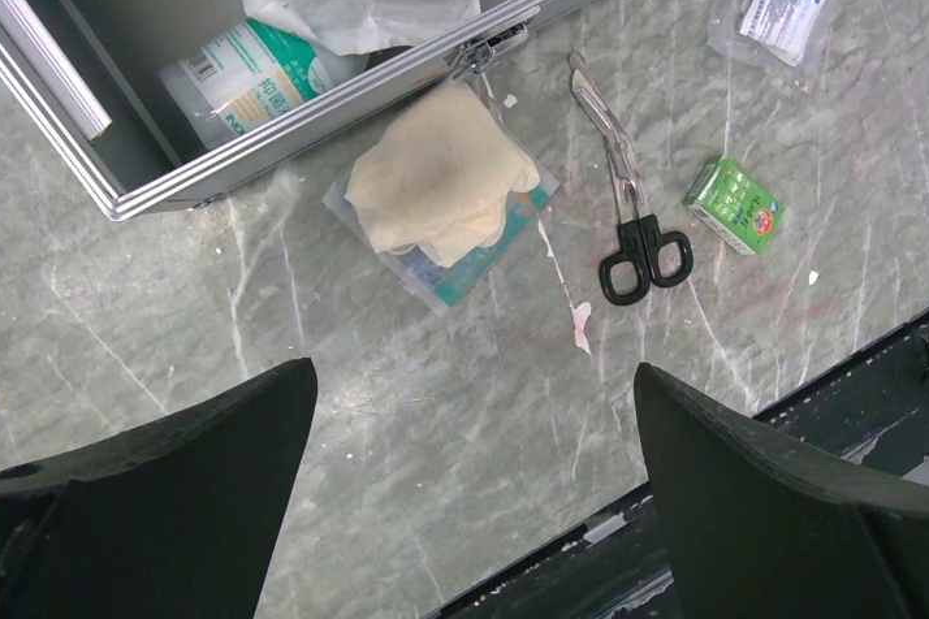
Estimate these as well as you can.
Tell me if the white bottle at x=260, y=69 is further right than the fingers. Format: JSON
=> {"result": false}
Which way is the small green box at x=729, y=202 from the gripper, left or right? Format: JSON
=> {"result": "right"}
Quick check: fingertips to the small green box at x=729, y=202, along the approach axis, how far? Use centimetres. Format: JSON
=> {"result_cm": 17.6}
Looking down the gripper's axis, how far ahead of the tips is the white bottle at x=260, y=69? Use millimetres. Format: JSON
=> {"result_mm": 125}
